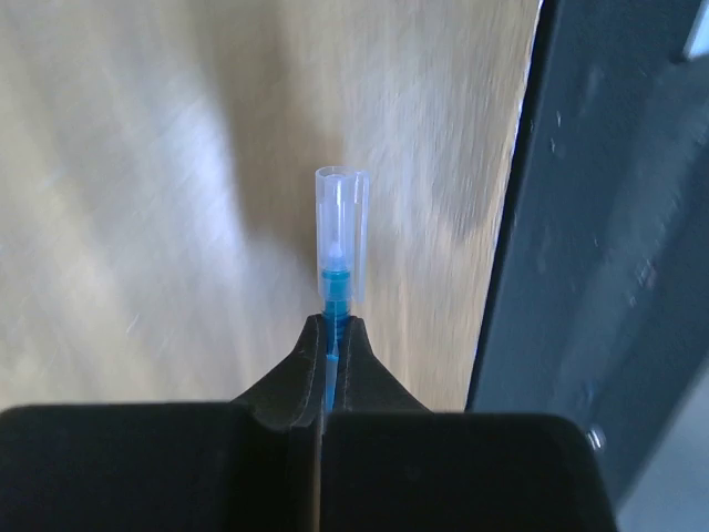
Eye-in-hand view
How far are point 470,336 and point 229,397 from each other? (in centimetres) I get 11.0 centimetres.
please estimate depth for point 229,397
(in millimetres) Roughly 192 millimetres.
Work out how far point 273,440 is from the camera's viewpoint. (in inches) Depth: 1.7 inches.
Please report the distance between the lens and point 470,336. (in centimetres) I'd say 19.3 centimetres.
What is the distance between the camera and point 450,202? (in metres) It's about 0.153 metres away.
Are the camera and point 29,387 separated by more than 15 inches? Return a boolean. false
